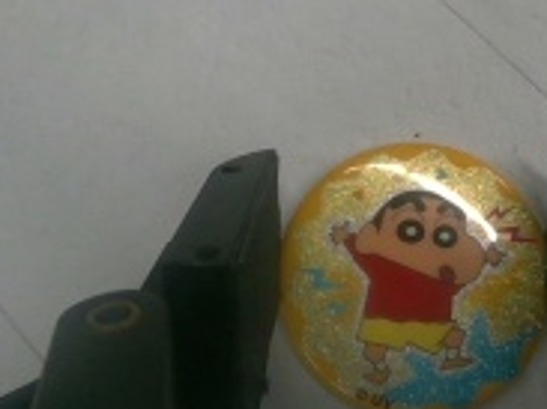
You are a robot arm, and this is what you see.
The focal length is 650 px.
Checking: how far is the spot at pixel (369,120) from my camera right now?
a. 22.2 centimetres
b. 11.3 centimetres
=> b
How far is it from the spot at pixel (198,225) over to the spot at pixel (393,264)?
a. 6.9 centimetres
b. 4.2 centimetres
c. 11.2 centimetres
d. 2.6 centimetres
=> d
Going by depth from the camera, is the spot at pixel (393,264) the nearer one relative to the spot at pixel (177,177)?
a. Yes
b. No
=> a
